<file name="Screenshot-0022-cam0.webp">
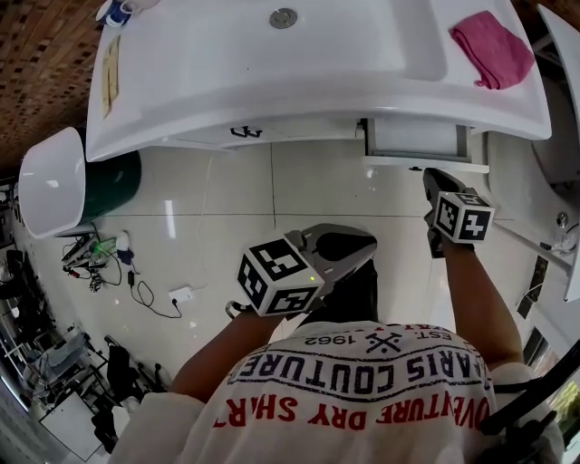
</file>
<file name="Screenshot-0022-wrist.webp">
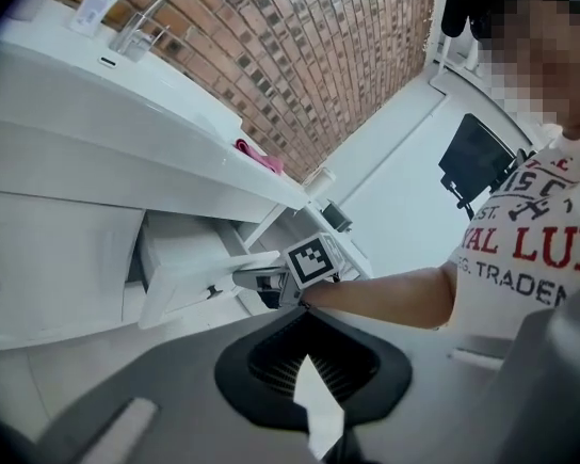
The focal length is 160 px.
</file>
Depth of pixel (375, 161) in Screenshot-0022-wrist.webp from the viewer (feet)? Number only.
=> 4.4
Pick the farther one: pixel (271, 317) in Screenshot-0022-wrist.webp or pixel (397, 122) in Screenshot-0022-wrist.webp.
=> pixel (397, 122) in Screenshot-0022-wrist.webp
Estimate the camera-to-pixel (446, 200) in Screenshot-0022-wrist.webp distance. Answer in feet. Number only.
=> 3.6
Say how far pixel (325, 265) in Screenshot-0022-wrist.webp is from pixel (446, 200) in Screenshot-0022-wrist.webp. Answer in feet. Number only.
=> 5.5
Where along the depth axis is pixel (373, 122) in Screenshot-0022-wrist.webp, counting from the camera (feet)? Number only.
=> 4.3
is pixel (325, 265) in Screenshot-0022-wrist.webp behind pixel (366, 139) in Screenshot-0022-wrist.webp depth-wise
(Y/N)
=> N
